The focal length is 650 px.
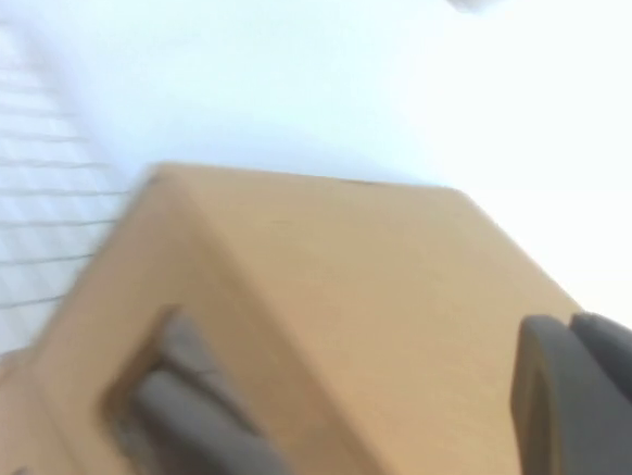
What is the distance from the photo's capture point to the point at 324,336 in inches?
11.49

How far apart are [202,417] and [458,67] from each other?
0.40 m

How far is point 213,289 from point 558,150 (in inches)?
14.18

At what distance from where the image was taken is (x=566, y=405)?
8.3 cm

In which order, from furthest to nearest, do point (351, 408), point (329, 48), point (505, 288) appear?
point (329, 48)
point (505, 288)
point (351, 408)

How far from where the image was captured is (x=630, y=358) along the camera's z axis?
0.10 meters

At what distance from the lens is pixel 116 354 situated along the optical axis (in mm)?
324

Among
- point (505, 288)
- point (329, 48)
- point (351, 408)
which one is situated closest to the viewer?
point (351, 408)

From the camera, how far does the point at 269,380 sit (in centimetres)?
27.8

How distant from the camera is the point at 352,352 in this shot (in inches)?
11.63

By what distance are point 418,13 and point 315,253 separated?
33.8cm

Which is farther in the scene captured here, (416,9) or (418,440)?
(416,9)

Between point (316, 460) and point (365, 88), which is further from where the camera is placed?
point (365, 88)

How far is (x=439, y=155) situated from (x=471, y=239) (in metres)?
0.10

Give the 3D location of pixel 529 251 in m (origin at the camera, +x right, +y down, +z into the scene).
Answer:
(0.180, 0.012, 0.558)

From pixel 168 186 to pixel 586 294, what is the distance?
1.226 feet

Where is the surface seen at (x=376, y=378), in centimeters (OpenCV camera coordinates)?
(2.7, 6.3, 29.1)

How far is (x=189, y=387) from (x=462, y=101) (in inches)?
15.06

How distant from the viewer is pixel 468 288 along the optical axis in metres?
0.44

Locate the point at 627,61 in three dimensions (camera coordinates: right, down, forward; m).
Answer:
(0.239, -0.135, 0.508)

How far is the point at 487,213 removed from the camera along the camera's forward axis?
577 millimetres

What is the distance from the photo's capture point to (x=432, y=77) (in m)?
0.59

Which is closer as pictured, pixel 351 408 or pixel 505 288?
pixel 351 408
